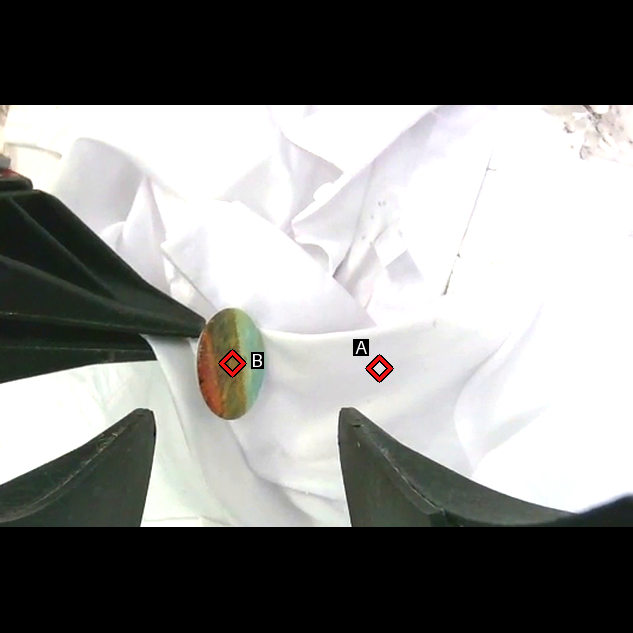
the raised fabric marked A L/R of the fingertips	right
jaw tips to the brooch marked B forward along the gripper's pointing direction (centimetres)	3.2
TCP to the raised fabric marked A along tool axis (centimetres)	4.5
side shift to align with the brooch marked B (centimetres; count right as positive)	-0.5
